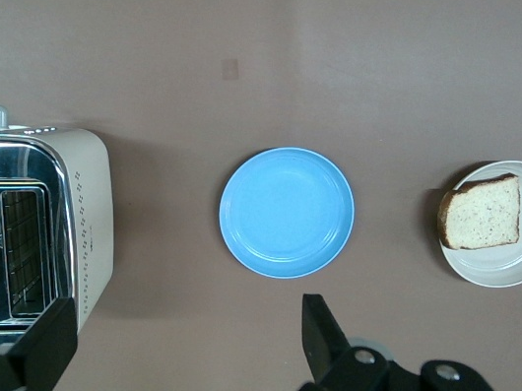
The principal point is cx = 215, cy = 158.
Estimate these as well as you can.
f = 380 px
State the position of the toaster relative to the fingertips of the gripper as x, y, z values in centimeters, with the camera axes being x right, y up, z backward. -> (-16.5, 4.2, -21.7)
